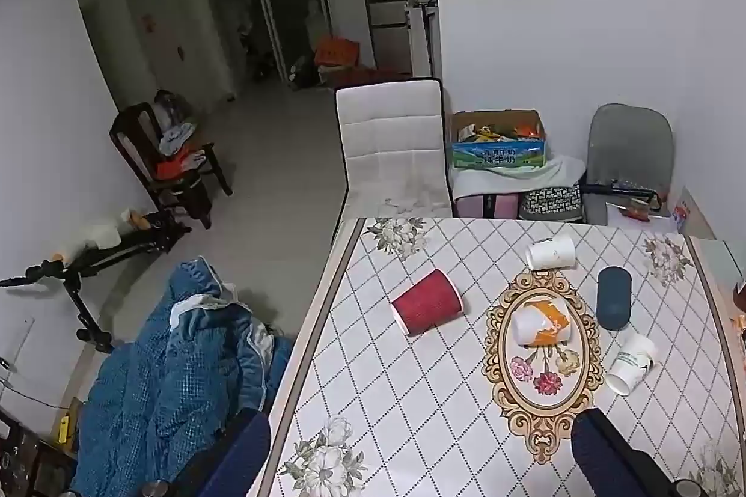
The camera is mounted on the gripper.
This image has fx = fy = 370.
<question>In a per-half count of items, which half's total, right or left, does the plain white cup at column 554, row 253 not add to?</question>
<answer>left</answer>
<question>To stop the red cup at column 431, row 302 from being pushed sideways into the plain white cup at column 554, row 253, which side of the red cup at column 431, row 302 should a stopper go on, left or right, as the camera sees it?</question>
<answer>right</answer>
